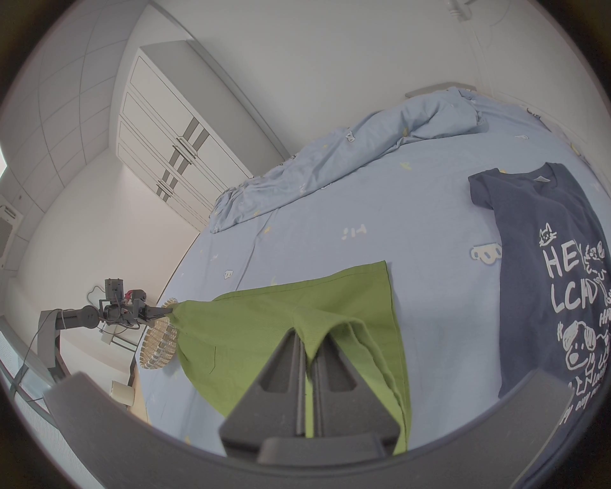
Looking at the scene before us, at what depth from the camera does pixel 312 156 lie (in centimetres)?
59.7

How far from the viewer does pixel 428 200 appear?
25.3cm

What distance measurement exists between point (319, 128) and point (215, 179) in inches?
39.92

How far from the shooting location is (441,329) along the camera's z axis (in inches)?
5.53

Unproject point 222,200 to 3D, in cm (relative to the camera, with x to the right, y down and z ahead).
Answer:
(-56.4, -30.3, 104.0)

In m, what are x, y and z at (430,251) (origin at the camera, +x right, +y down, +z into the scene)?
(0.182, 0.010, 0.203)

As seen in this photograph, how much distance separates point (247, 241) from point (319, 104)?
1250mm

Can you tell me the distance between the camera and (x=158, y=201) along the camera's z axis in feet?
6.018

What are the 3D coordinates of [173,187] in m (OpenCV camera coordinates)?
(-1.485, -0.642, 1.507)

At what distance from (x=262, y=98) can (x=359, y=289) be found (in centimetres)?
162.3

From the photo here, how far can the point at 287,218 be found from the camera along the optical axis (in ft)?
1.653

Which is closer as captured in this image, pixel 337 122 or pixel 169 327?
pixel 169 327

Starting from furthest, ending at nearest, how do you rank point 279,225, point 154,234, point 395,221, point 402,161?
1. point 154,234
2. point 279,225
3. point 402,161
4. point 395,221

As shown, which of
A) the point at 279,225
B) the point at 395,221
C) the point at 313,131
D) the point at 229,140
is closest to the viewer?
the point at 395,221

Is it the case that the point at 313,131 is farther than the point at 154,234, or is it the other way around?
the point at 154,234

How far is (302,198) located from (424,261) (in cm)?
41.5

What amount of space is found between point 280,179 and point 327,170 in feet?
0.693

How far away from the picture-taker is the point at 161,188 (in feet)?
5.188

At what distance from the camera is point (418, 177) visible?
30.1 cm

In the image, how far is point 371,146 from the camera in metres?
0.428

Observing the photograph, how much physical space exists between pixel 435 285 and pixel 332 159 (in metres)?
0.457

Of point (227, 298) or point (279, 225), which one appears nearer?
point (227, 298)

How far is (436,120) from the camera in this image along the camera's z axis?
0.322 m
